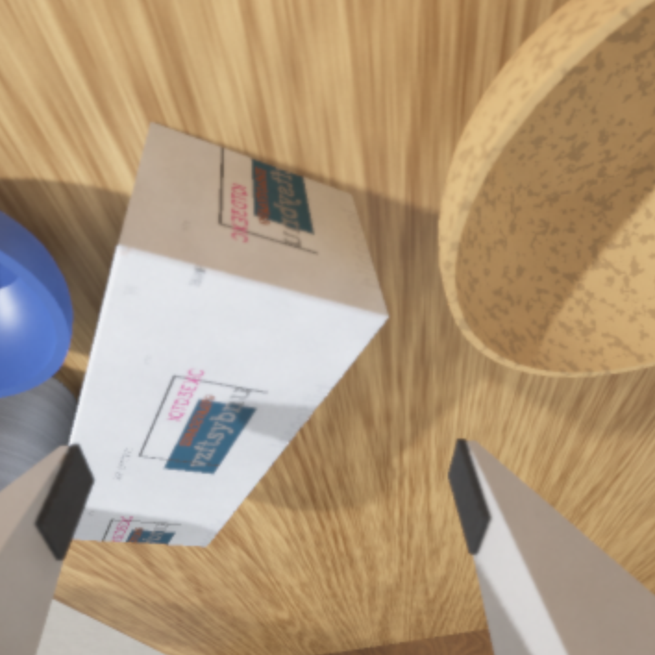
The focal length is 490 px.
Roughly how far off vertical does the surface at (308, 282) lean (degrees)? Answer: 0
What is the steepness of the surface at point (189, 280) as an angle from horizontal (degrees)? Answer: 0
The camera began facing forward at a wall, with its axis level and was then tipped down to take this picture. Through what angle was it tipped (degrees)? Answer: 42
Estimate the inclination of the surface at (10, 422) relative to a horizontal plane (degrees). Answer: 90
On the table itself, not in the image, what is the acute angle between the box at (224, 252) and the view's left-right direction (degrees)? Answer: 63
